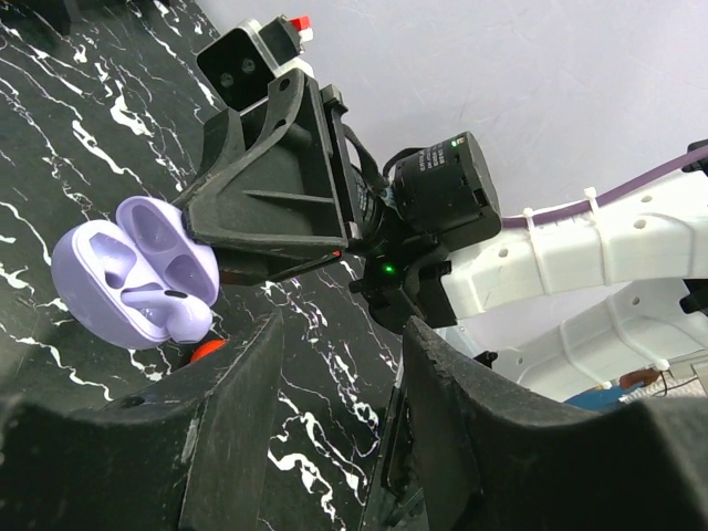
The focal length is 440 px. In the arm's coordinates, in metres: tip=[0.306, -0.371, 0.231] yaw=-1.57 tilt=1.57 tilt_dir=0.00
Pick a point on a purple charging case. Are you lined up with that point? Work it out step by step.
Purple charging case: at (144, 251)
Spot straight below the gripper: (72, 446)
Offset right in the picture: about -0.054 m (as if seen from straight overhead; perspective puts the point's pixel right of the landing spot)
Offset up in the picture: about 0.023 m
Picture right, in the arm's axes = (cos(yaw), sin(yaw)) = (cos(-1.57), sin(-1.57)) = (0.001, -1.000)
Picture up, in the arm's axes = (-sin(yaw), cos(yaw)) = (1.000, 0.001)
Move = offset right * picture right + offset up * picture up = -0.054 * (0.001, -1.000) + 0.023 * (1.000, 0.001) = (0.023, 0.054) m
New position = tip + move = (0.306, -0.371) + (0.023, 0.054) = (0.329, -0.317) m
Distance to move = sqrt(0.023^2 + 0.054^2) = 0.059 m
Lined up (within 0.02 m)? 0.059 >= 0.02, so no
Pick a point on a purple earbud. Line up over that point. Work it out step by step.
Purple earbud: at (178, 312)
Spot straight below the gripper: (72, 446)
Offset right in the picture: about -0.037 m (as if seen from straight overhead; perspective puts the point's pixel right of the landing spot)
Offset up in the picture: about 0.003 m
Picture right, in the arm's axes = (cos(yaw), sin(yaw)) = (cos(-1.57), sin(-1.57)) = (0.001, -1.000)
Picture up, in the arm's axes = (-sin(yaw), cos(yaw)) = (1.000, 0.001)
Move = offset right * picture right + offset up * picture up = -0.037 * (0.001, -1.000) + 0.003 * (1.000, 0.001) = (0.003, 0.037) m
New position = tip + move = (0.306, -0.371) + (0.003, 0.037) = (0.309, -0.334) m
Distance to move = sqrt(0.003^2 + 0.037^2) = 0.037 m
Lined up already (within 0.02 m)? 0.037 >= 0.02, so no
